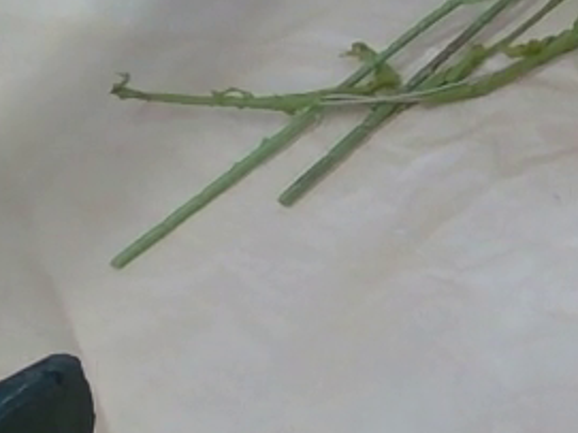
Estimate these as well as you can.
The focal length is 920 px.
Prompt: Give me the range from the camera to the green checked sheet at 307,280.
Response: not visible

Prompt: Could you estimate how far the point at 453,28 is from the camera?
Response: 44.7 centimeters

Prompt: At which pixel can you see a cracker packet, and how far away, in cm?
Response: no cracker packet in this image

Prompt: How far off is the point at 301,225 from whoever took this picture?
Response: 41.4 centimeters

Prompt: Tell me the distance from the viewpoint to the stems at 404,79.
Response: 43.9 centimeters

